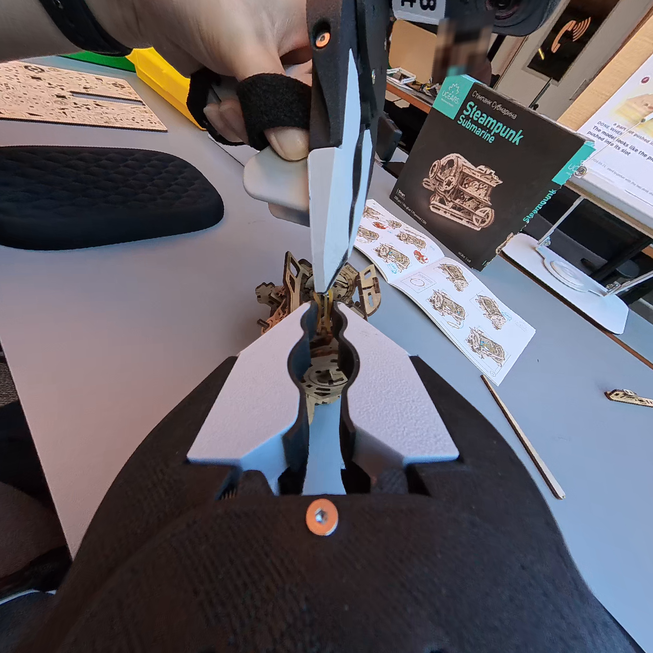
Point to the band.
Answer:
(319, 310)

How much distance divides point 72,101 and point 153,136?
0.322 feet

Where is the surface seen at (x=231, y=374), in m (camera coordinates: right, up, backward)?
(-0.031, -0.015, -0.088)

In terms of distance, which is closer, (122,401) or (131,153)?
(122,401)

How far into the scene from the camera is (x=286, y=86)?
0.389 ft

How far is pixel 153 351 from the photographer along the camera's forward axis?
18.2cm

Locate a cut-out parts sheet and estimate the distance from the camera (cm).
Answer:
(70,99), 34.1 cm

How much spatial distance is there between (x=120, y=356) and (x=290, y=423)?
0.522 ft

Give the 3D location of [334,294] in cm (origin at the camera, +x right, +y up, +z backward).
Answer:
(0.5, 1.9, -16.3)

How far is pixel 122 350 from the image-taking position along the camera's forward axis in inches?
6.95

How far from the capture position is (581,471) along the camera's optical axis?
23.2 centimetres

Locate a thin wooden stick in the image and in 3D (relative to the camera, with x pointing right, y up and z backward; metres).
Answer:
(523, 438), at (0.165, -0.094, -0.230)

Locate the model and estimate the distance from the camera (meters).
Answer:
(293,282), 0.157 meters

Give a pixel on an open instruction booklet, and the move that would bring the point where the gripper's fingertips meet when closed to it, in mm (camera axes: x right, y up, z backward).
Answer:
(449,293), offset (150, 27, -178)

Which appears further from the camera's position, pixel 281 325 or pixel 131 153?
pixel 131 153

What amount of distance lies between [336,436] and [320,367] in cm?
6.5

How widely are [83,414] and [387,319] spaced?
0.239m

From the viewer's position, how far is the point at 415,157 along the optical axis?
415 mm

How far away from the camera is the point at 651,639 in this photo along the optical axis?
0.167 meters

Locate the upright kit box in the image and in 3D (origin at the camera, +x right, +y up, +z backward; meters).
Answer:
(487, 169), at (0.204, 0.199, -0.348)

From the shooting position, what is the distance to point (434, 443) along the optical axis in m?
0.067

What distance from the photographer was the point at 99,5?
13.8 cm

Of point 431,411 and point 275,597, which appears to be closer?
point 275,597
